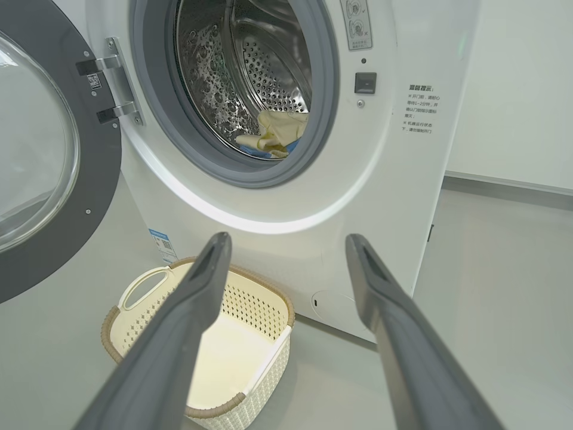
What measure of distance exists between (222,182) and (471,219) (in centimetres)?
69.1

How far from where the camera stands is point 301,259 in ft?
1.503

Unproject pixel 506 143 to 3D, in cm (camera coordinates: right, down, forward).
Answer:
(57.0, -18.5, 76.9)

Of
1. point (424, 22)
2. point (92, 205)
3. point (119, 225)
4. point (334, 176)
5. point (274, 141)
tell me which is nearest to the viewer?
point (424, 22)

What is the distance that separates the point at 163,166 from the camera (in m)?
0.501

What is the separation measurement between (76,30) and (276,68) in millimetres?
366

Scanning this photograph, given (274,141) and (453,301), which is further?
(453,301)

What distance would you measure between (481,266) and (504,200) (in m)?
0.322

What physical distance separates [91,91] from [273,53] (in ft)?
1.209

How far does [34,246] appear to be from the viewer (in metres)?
0.385

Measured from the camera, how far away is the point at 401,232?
350 mm

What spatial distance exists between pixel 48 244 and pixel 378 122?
0.460 metres

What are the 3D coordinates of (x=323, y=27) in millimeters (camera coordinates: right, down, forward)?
(35, -177, 276)

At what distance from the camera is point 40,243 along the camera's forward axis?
39.0 cm

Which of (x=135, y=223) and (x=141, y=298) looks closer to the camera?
(x=141, y=298)

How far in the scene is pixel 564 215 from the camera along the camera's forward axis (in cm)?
79.7

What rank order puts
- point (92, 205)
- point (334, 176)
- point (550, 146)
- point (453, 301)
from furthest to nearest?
point (550, 146), point (453, 301), point (92, 205), point (334, 176)

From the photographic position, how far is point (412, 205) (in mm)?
325

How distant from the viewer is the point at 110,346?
1.273 feet

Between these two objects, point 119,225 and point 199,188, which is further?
point 119,225

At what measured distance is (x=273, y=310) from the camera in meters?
0.492

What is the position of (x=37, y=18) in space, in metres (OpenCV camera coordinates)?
(-0.295, -0.234, 0.326)

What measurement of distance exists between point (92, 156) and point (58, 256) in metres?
0.156
